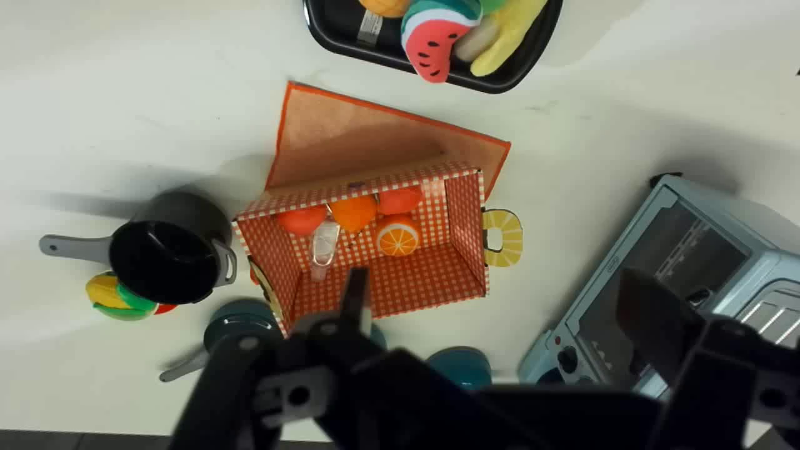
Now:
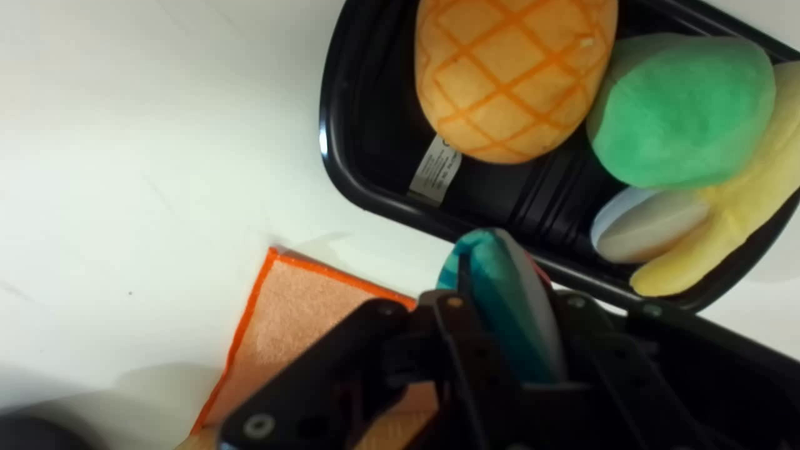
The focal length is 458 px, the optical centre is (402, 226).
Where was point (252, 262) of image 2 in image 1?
[279, 91]
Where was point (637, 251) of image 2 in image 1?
[473, 53]
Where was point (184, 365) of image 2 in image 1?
[253, 155]
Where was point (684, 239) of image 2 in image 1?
[489, 45]
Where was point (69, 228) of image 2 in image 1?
[180, 85]
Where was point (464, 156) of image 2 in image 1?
[382, 16]
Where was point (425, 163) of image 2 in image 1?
[364, 22]
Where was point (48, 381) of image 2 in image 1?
[185, 173]
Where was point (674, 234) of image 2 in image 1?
[484, 44]
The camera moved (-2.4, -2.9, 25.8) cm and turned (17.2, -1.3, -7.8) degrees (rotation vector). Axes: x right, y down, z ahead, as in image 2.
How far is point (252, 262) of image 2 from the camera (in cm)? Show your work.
Same point in image 1: (279, 91)
Lens distortion: small
With the camera's turn undone = (279, 91) rotated by (-17.2, 1.3, 7.8) degrees = (305, 218)
Shift in x = 305 − 252 = 53 px
Pixels from centre = 305 − 402 = -97 px
Depth = (focal length × move right − pixels from centre × move ahead) / shift = (458 × (-2.4) − (-97) × 25.8) / 53 = (-1099.2 − (-2502.6)) / 53 = 1403.4 / 53 = 26.5 cm
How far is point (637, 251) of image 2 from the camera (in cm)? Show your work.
Same point in image 1: (473, 53)
Lens distortion: small
With the camera's turn undone = (473, 53) rotated by (-17.2, 1.3, 7.8) degrees = (492, 208)
Shift in x = 492 − 637 = -145 px
Pixels from centre = 492 − 402 = 90 px
Depth = (focal length × move right − pixels from centre × move ahead) / shift = (458 × (-2.4) − 90 × 25.8) / (-145) = (-1099.2 − 2322) / (-145) = -3421.2 / (-145) = 23.6 cm
